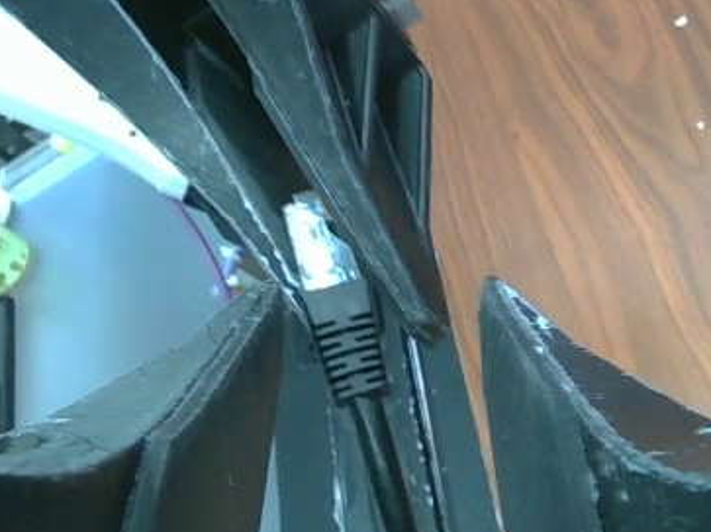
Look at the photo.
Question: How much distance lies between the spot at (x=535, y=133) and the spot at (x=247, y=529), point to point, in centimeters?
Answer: roughly 46.7 cm

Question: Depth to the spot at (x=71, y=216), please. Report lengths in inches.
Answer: roughly 32.6 in

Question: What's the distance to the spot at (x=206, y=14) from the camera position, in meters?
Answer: roughly 0.166 m

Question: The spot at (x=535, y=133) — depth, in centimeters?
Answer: roughly 53.5 cm

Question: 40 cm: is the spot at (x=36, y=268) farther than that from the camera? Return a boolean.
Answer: true

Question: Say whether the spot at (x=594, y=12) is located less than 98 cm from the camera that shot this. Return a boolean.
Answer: true

